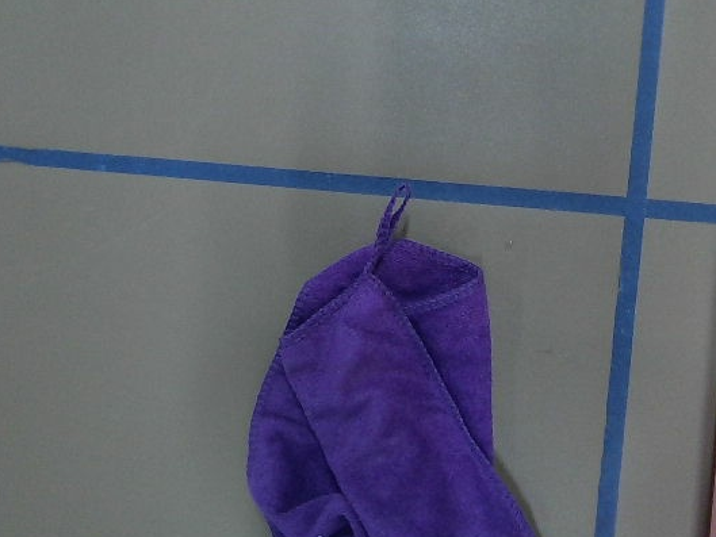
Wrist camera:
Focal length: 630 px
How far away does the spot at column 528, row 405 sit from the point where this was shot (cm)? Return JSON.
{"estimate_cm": 32.3}
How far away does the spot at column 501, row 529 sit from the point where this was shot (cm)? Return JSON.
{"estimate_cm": 30.8}
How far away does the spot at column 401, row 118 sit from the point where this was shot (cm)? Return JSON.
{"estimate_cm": 33.4}
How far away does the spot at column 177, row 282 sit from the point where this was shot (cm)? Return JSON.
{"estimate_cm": 34.7}
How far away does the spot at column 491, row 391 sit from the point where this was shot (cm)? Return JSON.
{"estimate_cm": 31.9}
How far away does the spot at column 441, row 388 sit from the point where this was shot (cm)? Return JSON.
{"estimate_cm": 31.7}
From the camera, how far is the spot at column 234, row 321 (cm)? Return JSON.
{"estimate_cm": 34.3}
